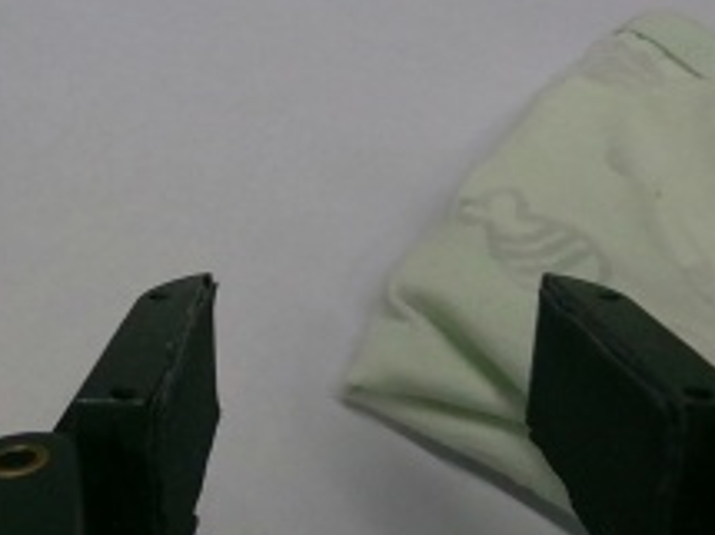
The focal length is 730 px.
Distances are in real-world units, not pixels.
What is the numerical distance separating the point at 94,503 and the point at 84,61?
17.2cm

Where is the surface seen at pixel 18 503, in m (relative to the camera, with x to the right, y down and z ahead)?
(-0.028, 0.020, 0.058)

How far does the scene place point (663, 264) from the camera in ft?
0.469

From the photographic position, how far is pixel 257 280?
0.161 m

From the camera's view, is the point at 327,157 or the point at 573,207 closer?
the point at 573,207

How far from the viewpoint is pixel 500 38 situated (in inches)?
8.69

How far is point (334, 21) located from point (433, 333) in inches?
4.91

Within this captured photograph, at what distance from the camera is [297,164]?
184 millimetres

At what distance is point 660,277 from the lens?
0.457 feet

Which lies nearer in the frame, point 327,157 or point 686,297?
point 686,297

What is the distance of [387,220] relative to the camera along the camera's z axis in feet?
0.568

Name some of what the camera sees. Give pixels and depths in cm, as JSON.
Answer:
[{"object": "cloth", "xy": [710, 254], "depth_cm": 15.2}]

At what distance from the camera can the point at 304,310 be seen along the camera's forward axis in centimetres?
15.6

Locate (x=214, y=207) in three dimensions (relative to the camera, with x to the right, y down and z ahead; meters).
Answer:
(-0.035, -0.014, 0.174)

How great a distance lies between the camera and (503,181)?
0.515 feet

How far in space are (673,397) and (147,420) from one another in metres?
0.050

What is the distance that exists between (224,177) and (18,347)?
64mm

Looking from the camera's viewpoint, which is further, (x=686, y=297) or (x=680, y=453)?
(x=686, y=297)
